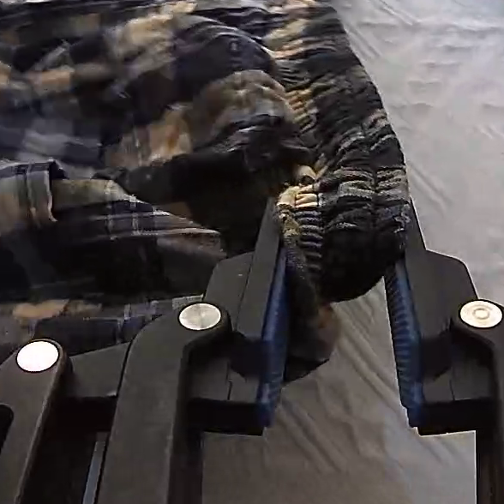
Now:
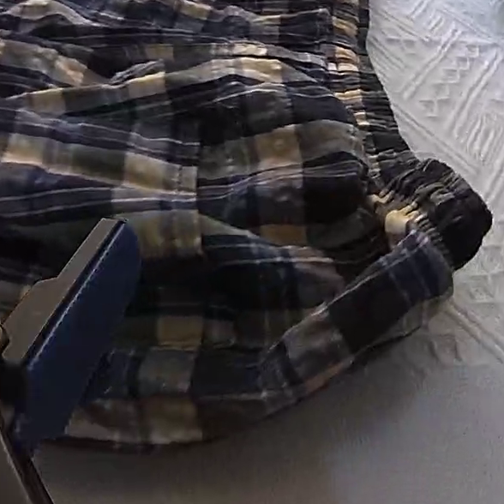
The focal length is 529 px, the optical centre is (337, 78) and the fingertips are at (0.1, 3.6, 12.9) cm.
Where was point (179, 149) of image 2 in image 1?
[78, 150]
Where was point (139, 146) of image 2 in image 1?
[36, 147]
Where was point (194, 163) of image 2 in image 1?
[92, 163]
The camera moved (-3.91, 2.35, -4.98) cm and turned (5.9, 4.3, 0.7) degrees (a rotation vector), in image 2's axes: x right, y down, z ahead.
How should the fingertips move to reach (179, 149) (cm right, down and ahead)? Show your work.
In image 1: (78, 150)
Lens distortion: too large to triangulate
Depth ≈ 18.4 cm
Right of the camera ≈ -5.7 cm
Down from the camera ≈ 2.6 cm
From the fingertips = (right, down, depth) − fingertips = (-5.7, 2.6, 18.4) − (0.1, 3.6, 12.9) = (-5.8, -1.0, 5.5) cm
Between the fingers? no
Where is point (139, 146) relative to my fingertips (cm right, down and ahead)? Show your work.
In image 1: (36, 147)
Lens distortion: too large to triangulate
Depth ≈ 17.6 cm
Right of the camera ≈ -7.0 cm
Down from the camera ≈ 2.4 cm
From the fingertips = (right, down, depth) − fingertips = (-7.0, 2.4, 17.6) − (0.1, 3.6, 12.9) = (-7.1, -1.2, 4.7) cm
Between the fingers? no
